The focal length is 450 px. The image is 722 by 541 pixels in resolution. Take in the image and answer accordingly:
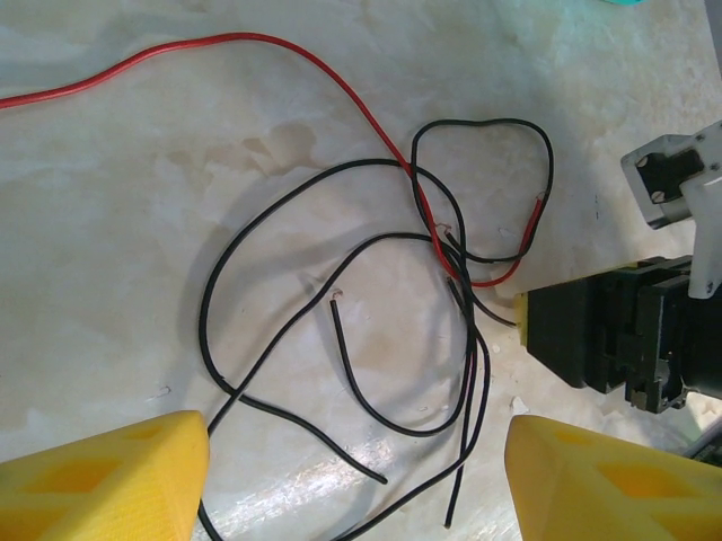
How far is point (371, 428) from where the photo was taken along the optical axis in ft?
0.757

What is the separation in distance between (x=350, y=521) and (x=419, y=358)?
9.0cm

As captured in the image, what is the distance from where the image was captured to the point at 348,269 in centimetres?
23.5

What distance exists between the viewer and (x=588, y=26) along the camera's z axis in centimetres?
38.8

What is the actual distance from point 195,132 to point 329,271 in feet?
0.301

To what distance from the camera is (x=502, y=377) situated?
0.283 meters

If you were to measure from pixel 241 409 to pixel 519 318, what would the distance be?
0.162m

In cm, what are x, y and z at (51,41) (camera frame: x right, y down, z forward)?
(-12.3, -9.5, 17.8)

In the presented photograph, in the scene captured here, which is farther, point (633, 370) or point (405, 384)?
point (405, 384)

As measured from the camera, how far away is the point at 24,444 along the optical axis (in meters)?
0.158

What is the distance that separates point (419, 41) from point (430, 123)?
56 mm

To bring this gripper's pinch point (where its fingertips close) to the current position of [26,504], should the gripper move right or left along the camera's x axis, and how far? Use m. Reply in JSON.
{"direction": "left", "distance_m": 0.044}

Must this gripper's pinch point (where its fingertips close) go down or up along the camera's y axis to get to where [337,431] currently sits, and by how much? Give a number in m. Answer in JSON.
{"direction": "down", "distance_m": 0.044}

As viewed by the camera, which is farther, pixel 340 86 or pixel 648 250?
pixel 648 250

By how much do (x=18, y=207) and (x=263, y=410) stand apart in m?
0.128

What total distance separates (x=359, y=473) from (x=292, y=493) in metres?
0.036

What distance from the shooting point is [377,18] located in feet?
0.874

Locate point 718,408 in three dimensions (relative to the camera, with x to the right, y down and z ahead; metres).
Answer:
(0.351, 0.130, 0.423)

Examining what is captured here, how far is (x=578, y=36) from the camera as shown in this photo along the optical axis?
37.7 centimetres

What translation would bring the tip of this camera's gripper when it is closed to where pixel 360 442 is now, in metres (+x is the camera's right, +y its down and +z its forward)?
(0.003, 0.052, 0.133)

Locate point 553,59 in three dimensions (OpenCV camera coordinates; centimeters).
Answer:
(16.1, -17.4, 35.5)

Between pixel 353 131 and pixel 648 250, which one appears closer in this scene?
pixel 353 131

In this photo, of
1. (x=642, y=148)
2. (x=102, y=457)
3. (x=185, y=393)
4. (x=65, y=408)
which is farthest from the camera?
(x=642, y=148)

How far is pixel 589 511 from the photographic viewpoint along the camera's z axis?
2.47 inches

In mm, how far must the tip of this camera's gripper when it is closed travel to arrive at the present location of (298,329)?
127

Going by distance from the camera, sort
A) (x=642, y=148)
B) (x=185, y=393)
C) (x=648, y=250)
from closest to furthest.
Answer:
(x=185, y=393) < (x=642, y=148) < (x=648, y=250)

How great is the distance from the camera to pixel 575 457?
7.1 cm
